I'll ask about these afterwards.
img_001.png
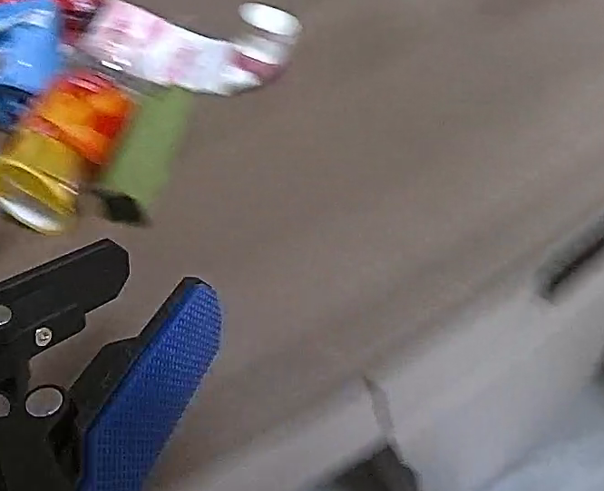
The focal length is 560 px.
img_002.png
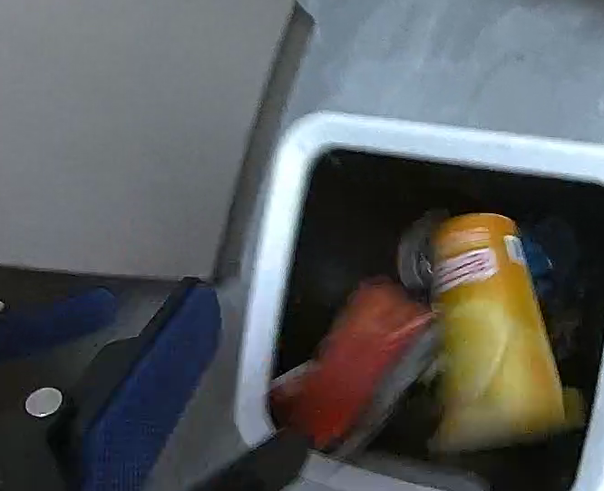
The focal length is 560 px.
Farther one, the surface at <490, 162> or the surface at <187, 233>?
The surface at <187, 233>.
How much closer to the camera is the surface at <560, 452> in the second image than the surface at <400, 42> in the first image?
6.5 cm.
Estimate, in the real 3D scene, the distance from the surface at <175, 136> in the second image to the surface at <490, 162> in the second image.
30.4 cm.
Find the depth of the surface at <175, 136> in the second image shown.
48.3 cm.
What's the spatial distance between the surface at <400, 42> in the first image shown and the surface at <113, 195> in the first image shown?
21.5 cm.
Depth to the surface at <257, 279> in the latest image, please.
32.4 cm.
